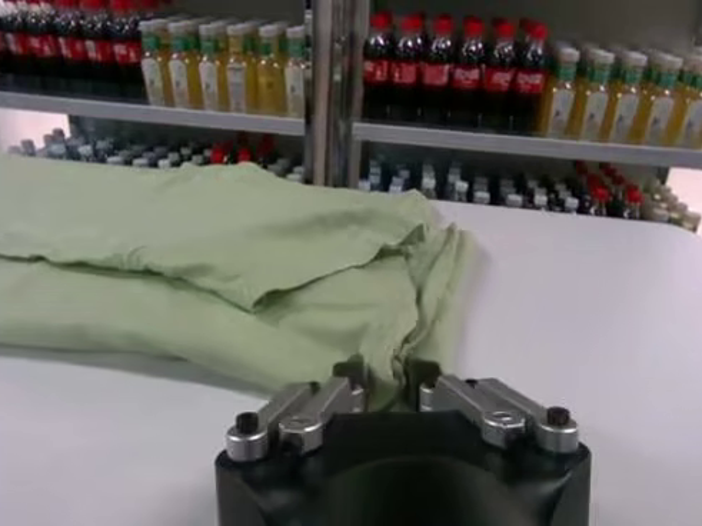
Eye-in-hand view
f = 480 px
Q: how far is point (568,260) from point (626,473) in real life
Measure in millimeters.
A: about 202 mm
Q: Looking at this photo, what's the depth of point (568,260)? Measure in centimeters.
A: about 36.3 cm
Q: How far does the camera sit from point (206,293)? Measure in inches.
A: about 11.8 in
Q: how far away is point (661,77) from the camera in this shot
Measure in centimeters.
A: about 99.2 cm
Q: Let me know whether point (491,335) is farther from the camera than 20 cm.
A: yes
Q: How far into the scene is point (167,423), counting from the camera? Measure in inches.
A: about 8.2 in
